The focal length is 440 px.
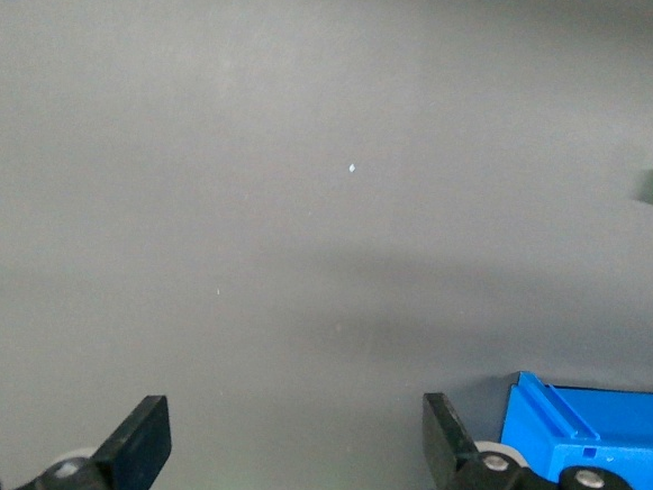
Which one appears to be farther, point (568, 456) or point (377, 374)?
point (377, 374)

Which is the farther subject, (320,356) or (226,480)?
(226,480)

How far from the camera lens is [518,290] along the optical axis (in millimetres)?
548

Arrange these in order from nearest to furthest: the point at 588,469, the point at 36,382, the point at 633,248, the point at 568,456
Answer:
1. the point at 588,469
2. the point at 568,456
3. the point at 633,248
4. the point at 36,382

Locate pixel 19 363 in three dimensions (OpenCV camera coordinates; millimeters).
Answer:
(-410, 158, 570)

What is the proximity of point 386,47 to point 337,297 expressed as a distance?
0.295 metres

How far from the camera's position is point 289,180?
0.518 meters

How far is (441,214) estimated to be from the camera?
0.526 metres

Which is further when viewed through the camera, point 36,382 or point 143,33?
point 36,382

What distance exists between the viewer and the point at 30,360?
0.569 m

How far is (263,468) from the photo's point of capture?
23.89 inches

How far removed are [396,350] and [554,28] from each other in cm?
41.5

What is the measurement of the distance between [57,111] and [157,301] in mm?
250

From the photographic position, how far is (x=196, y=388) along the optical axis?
1.898 ft

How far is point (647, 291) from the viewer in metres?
0.548

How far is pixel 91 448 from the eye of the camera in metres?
0.599

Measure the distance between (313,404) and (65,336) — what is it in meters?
0.338

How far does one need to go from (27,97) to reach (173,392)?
1.316ft

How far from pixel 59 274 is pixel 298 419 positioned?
364mm

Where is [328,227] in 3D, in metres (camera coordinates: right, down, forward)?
(0.003, -0.021, 0.530)

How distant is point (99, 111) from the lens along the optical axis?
19.71 inches

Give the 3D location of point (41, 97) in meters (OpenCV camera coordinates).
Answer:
(-0.326, -0.169, 0.497)

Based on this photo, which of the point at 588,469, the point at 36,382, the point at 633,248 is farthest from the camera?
the point at 36,382
